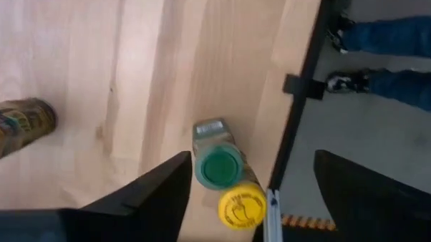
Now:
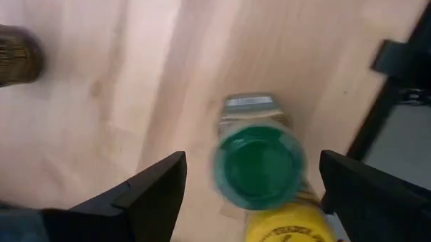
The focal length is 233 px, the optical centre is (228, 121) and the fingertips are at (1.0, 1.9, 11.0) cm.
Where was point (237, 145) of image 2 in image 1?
[207, 158]
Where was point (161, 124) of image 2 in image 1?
[150, 150]
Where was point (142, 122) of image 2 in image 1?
[136, 150]
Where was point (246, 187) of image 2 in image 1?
[215, 178]
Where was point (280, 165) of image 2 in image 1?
[230, 163]
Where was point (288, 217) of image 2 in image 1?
[238, 189]
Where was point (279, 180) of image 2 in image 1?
[231, 171]
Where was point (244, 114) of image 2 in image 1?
[208, 137]
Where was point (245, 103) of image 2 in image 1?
[208, 129]
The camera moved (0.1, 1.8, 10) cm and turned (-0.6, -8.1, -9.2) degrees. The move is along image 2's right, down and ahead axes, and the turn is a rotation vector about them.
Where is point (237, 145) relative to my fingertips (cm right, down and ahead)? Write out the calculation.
Match in image 1: (207, 158)
Lens distortion: small
Without the rotation = (207, 158) rotated by (0.6, 8.1, 9.2) degrees = (234, 154)
Shift in y = 154 - 145 = 9 px, too small to triangulate
Estimated depth ~ 10.7 cm
Right of the camera = (x - centre x) * depth / focal length = (237 - 228) * 10.7 / 233 = 0.4 cm
Down from the camera = (y - centre y) * depth / focal length = (145 - 121) * 10.7 / 233 = 1.1 cm
Offset = (right, down, depth) - fingertips = (0.4, 1.1, 10.7) - (1.0, 1.9, 11.0) = (-0.6, -0.8, -0.3) cm
If I closed now, would that point be between the fingertips? yes
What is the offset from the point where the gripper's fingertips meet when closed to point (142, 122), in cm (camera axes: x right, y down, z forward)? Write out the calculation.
Match in image 1: (136, 150)
Lens distortion: small
Without the rotation = (136, 150) rotated by (0.6, 8.1, 9.2) degrees = (169, 134)
Shift in x = 169 - 142 = 27 px
Pixels from centre = 169 - 228 = -59 px
Depth = (focal length * move right - pixels from centre * move ahead) / shift = (233 * 0.1 - (-59) * 10) / 27 = (23.3 - (-590)) / 27 = 613.3 / 27 = 22.7 cm
Right of the camera ~ -8.5 cm
Down from the camera ~ 0.0 cm
Offset = (right, down, depth) - fingertips = (-8.5, 0.0, 22.7) - (1.0, 1.9, 11.0) = (-9.5, -1.9, 11.7) cm
If I closed now, would that point be between the fingertips? no
